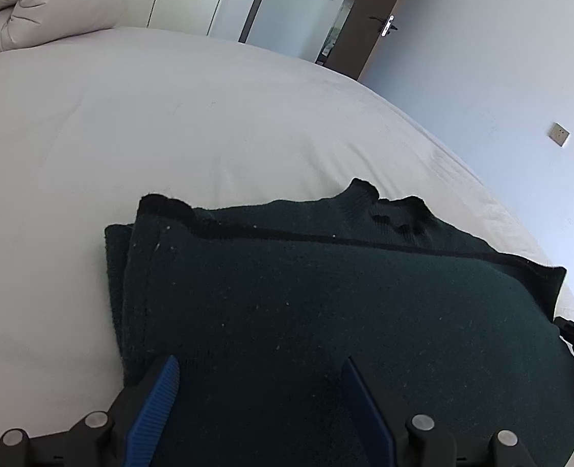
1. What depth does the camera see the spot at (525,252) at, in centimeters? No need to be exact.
44 cm
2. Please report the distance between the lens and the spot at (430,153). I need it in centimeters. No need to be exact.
62 cm
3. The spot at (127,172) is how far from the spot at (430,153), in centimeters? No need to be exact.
61 cm
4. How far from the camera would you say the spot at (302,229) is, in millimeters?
200 mm
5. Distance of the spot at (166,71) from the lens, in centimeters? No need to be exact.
44 cm
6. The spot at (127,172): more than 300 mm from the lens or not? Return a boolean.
False
